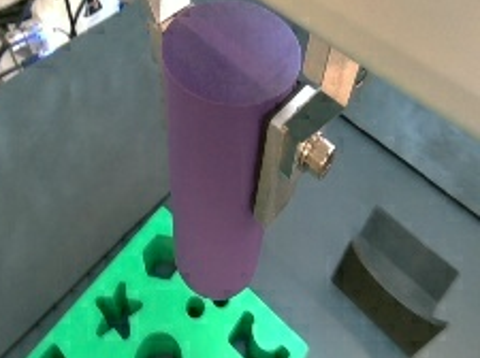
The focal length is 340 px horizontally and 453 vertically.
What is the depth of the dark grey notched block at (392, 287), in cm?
43.2
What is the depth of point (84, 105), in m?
0.439
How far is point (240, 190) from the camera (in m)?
0.127
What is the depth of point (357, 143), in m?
0.579
